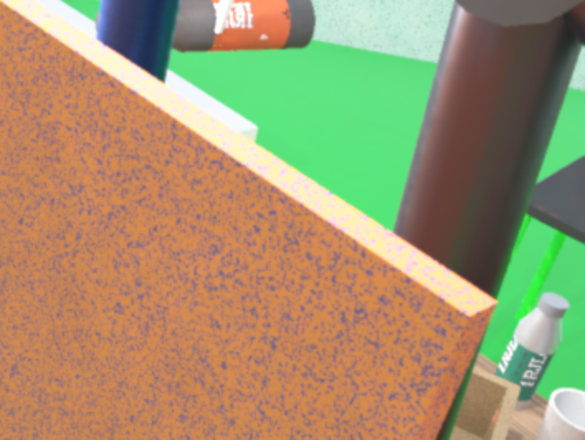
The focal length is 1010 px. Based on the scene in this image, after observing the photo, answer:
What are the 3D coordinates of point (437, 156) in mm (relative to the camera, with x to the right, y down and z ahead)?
(80, -35, 575)

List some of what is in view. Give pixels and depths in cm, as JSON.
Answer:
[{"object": "bottle", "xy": [243, 22], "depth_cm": 136.4}]

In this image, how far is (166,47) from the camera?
2.887 feet

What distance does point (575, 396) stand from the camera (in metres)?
1.086

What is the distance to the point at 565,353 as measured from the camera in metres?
2.507

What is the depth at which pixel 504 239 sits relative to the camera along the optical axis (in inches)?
23.19

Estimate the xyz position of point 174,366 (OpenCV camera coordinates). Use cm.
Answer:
(-5.8, 7.2, 49.6)

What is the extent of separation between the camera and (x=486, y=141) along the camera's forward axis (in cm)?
55.7

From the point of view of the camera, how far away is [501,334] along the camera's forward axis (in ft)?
8.201

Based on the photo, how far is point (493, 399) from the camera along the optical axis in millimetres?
1084

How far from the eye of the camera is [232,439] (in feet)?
1.569
